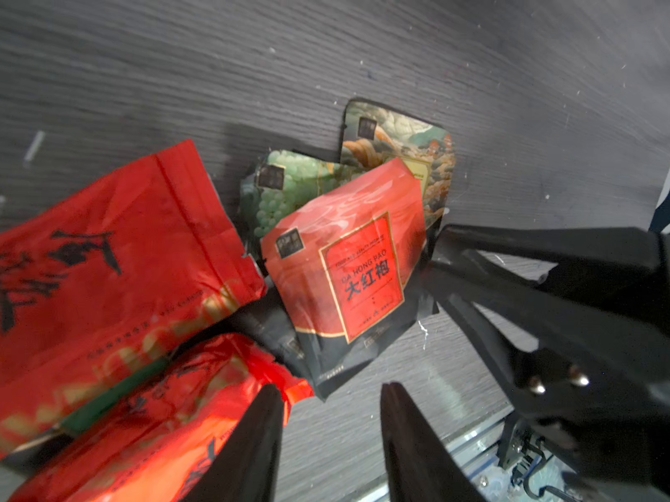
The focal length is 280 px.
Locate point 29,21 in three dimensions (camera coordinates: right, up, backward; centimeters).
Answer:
(-8.0, 5.6, -6.8)

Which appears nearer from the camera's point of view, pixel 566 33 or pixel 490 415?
pixel 566 33

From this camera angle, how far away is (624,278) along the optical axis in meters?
0.113

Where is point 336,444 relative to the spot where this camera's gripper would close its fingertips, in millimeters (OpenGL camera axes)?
(4, -68, -86)

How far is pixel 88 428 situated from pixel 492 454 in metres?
0.391

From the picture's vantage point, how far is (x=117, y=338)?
3.15 inches

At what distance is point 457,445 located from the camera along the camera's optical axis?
0.915 feet

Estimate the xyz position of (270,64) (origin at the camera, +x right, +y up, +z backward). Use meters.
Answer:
(-0.024, 0.065, -0.102)

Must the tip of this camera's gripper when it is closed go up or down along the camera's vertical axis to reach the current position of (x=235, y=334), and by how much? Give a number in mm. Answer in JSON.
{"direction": "up", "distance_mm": 18}

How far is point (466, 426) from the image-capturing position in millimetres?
282

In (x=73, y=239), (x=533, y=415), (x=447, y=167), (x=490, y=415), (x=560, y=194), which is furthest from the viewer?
(x=490, y=415)

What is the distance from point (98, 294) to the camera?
0.076 metres

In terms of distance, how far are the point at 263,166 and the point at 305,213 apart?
22mm

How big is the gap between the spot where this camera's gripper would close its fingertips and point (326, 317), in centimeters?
2.9

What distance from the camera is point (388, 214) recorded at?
0.386 ft

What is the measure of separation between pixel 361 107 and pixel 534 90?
0.155 m

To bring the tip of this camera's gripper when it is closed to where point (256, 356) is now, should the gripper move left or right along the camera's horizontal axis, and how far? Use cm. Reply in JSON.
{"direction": "left", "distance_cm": 2.7}

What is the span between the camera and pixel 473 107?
0.550 ft

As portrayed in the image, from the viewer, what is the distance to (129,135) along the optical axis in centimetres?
8.6

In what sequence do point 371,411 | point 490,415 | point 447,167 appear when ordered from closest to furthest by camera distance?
point 447,167 < point 371,411 < point 490,415

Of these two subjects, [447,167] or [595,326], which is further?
[447,167]

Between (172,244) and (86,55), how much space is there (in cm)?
5.5

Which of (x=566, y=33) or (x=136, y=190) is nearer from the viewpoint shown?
(x=136, y=190)

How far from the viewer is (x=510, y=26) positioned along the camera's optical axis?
167 millimetres

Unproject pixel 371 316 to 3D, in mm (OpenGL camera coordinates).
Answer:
(16, -28, -129)

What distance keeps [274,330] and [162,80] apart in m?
0.090

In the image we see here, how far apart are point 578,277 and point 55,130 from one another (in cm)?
19.6
